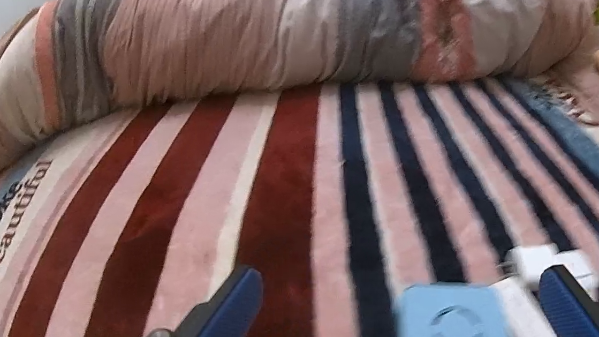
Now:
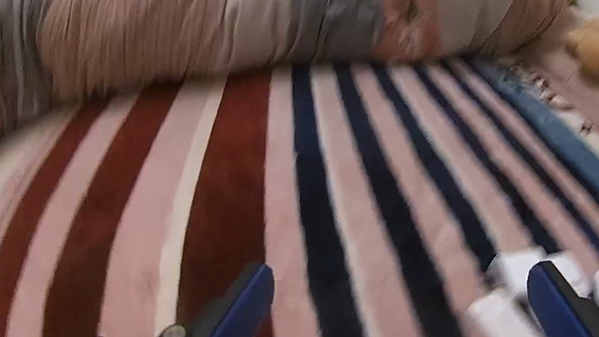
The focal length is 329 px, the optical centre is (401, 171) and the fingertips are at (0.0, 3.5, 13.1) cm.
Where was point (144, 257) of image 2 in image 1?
[203, 237]
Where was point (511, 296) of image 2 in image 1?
[523, 282]
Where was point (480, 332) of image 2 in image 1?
[493, 311]
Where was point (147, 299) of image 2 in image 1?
[204, 271]
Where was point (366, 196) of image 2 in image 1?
[403, 196]
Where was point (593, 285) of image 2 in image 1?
out of view
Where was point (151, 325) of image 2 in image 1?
[204, 293]
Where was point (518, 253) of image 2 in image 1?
[534, 247]
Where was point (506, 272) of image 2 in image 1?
[521, 263]
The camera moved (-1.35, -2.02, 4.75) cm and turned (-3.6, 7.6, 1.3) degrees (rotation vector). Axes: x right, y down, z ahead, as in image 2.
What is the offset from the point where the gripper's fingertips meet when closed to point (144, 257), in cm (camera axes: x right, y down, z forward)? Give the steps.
Same point in image 1: (203, 237)
Lens distortion: too large to triangulate
Depth by eye ≈ 21.2 cm
Right of the camera ≈ -22.2 cm
Down from the camera ≈ 7.4 cm
From the fingertips = (right, down, depth) - fingertips = (-22.2, 7.4, 21.2) - (0.0, 3.5, 13.1) = (-22.2, 3.9, 8.1) cm
Would closing now pinch that exact spot? no
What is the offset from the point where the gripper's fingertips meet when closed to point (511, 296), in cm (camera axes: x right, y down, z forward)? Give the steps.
Same point in image 1: (523, 282)
Lens distortion: large, but it mostly cancels out here
With the camera's turn undone = (523, 282) rotated by (3.6, -7.6, -1.3) degrees = (476, 253)
Disparity in y = 253 - 296 = -43 px
Pixels from centre = 253 - 171 = 82 px
Depth = (focal length · move down - pixels from centre · move ahead) / disparity = (329 · (-2.02) - 82 · 4.75) / (-43) = (-664.58 - 389.5) / (-43) = -1054.08 / (-43) = 24.5 cm
Right of the camera ≈ 9.0 cm
Down from the camera ≈ 10.1 cm
From the fingertips = (right, down, depth) - fingertips = (9.0, 10.1, 24.5) - (0.0, 3.5, 13.1) = (9.0, 6.6, 11.4) cm
Would closing now pinch that exact spot? no
